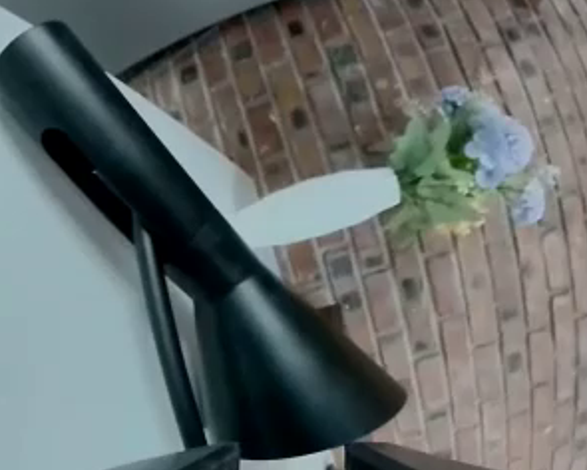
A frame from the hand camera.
I want the one farther from the camera, point 289,228 or point 394,367.

Point 394,367

At what distance from the camera does the point @ 170,349 appear?

Approx. 11.7 centimetres

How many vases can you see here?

Just one

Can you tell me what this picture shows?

A black desk lamp stands near a white vase of pale blue flowers on a light surface, with brickwork beside them.

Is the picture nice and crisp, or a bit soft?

It's a bit soft, with fine details slightly blurred.

Assess if point 58,425 is at a larger distance from the camera than point 430,271.

No

